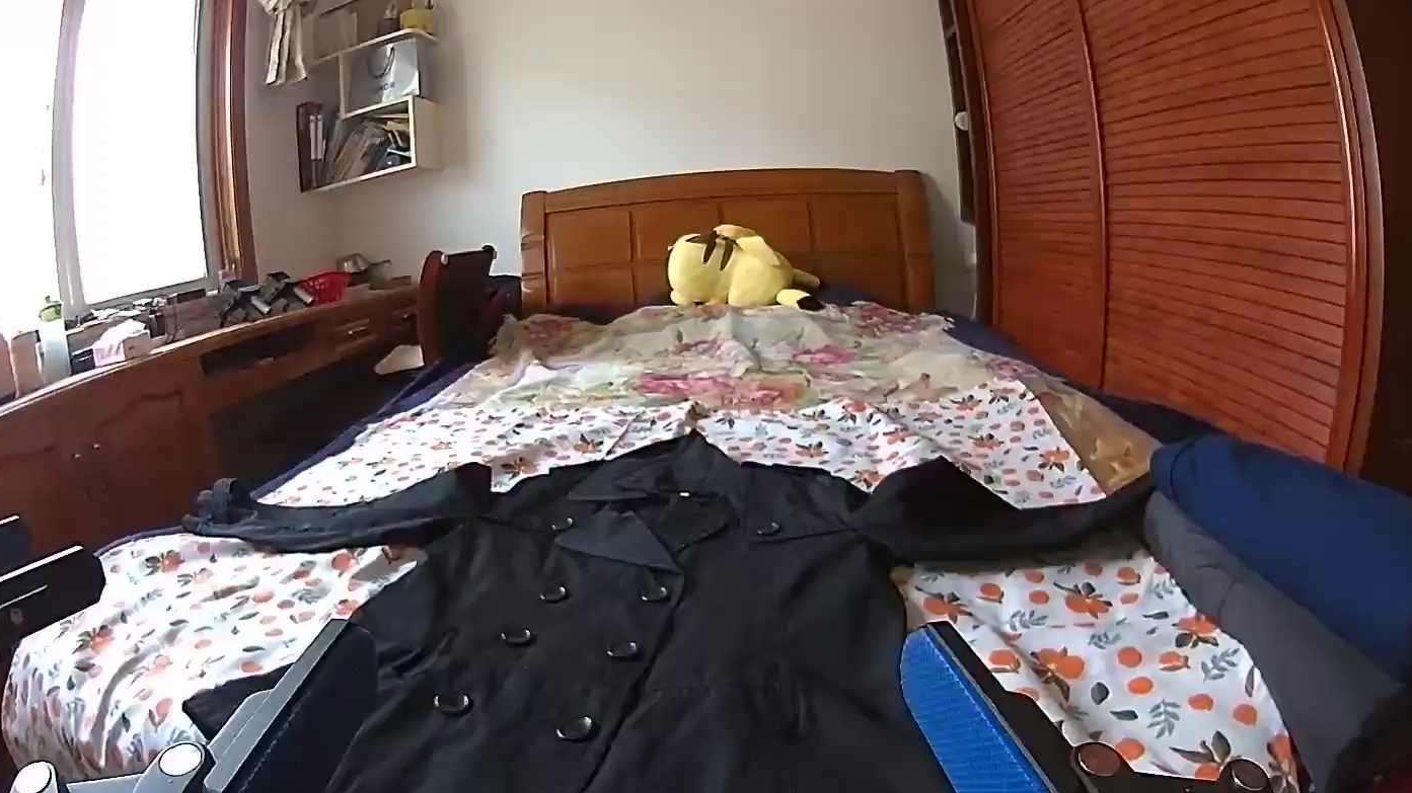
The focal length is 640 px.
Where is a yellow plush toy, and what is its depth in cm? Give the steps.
Position in the image: (731, 266)
Edge pixels: (667, 264), (794, 268)
Apparent size = sqrt((794 - 667)^2 + (268 - 264)^2) = 127 px
Real size ≈ 41.4 cm
Distance from the camera = focal length * real size / apparent size = 640 * 41.4 / 127 = 208.6 cm
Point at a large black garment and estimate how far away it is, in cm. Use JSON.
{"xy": [635, 705], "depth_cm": 30.5}
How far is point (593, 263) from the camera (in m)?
2.247
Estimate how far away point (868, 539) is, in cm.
44.1
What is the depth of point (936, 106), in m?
1.856
